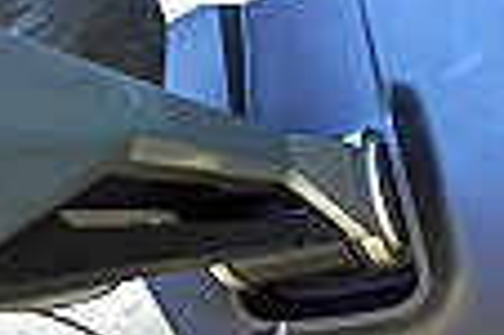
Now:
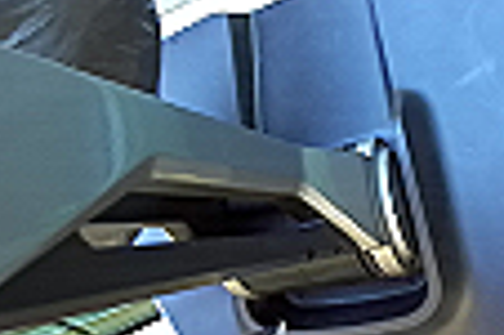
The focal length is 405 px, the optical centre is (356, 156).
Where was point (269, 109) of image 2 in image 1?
[260, 102]
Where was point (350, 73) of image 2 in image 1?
[340, 66]
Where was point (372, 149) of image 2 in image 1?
[361, 140]
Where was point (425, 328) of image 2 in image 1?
[413, 318]
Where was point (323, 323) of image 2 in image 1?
[313, 315]
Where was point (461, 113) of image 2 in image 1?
[450, 106]
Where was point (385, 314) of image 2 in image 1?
[376, 305]
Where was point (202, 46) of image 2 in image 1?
[193, 38]
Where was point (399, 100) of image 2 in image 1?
[389, 91]
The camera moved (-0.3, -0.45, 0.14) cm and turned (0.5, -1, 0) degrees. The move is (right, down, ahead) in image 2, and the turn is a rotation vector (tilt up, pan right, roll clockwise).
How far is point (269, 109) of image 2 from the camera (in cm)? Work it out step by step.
In image 1: (260, 102)
Lens distortion: small
Corrected for the turn = (260, 102) rotated by (-0.5, 1, 0) degrees = (268, 106)
Parallax in y = 106 − 109 = -3 px, too small to triangulate
Depth ≈ 50.9 cm
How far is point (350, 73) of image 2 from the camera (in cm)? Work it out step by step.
In image 1: (340, 66)
Lens distortion: small
Corrected for the turn = (340, 66) rotated by (-0.5, 1, 0) degrees = (347, 70)
Parallax in x = 347 − 350 = -3 px, too small to triangulate
Depth ≈ 46.3 cm
